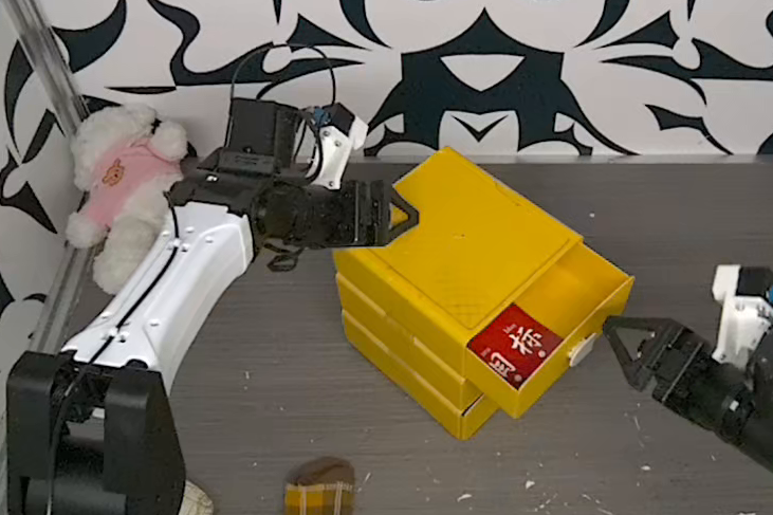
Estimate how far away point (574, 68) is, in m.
1.152
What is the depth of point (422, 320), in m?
0.794
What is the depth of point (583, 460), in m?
0.930
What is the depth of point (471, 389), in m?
0.816
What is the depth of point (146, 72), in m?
1.139
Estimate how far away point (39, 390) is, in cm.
48.5
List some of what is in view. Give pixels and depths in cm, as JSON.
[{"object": "white teddy bear pink shirt", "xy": [125, 159], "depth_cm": 109.3}]
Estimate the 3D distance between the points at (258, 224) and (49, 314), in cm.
61.0
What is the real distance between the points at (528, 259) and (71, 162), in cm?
68.9
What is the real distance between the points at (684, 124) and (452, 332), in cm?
63.6
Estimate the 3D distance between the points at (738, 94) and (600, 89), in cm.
20.8
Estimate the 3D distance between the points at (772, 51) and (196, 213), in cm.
85.9
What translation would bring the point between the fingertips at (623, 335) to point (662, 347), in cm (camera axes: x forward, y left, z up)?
-9.5, -1.2, 0.1
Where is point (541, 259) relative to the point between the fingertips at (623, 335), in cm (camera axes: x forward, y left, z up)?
7.2, 6.9, 7.1
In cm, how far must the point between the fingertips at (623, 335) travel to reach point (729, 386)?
13.1
